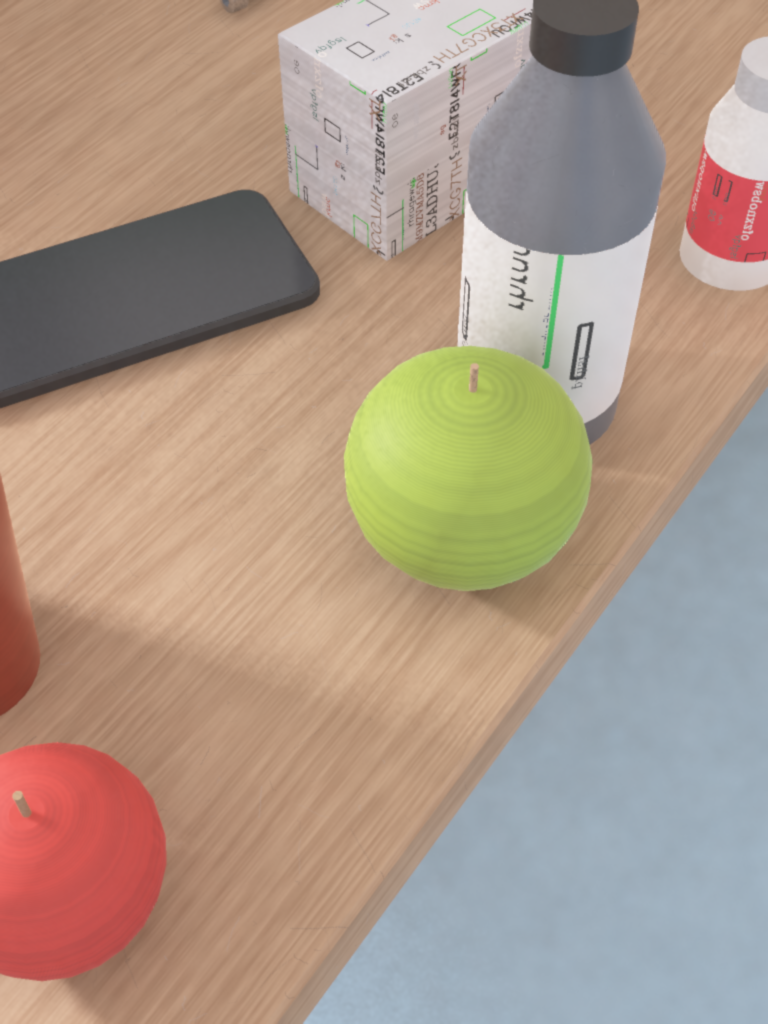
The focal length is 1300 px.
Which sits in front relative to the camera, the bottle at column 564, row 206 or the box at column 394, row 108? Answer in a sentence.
Of the two, the bottle at column 564, row 206 and the box at column 394, row 108, the one nearest the camera is the bottle.
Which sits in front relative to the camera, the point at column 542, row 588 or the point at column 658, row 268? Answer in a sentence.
Of the two, the point at column 542, row 588 and the point at column 658, row 268, the one nearest the camera is the point at column 542, row 588.
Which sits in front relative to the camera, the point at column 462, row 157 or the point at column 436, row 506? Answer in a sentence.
Of the two, the point at column 462, row 157 and the point at column 436, row 506, the one nearest the camera is the point at column 436, row 506.
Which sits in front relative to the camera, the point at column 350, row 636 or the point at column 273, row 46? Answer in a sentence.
Of the two, the point at column 350, row 636 and the point at column 273, row 46, the one nearest the camera is the point at column 350, row 636.
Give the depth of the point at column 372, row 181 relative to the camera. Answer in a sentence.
From where the picture was taken, the point at column 372, row 181 is about 0.518 m away.
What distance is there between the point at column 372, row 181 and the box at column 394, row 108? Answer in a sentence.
Taking depth into account, the point at column 372, row 181 and the box at column 394, row 108 are 0.037 m apart.
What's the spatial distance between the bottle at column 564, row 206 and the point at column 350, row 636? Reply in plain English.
Straight-line distance, the bottle at column 564, row 206 to the point at column 350, row 636: 0.153 m.
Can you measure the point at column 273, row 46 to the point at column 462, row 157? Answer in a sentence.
Measured in 3D, the distance from the point at column 273, row 46 to the point at column 462, row 157 is 0.159 m.
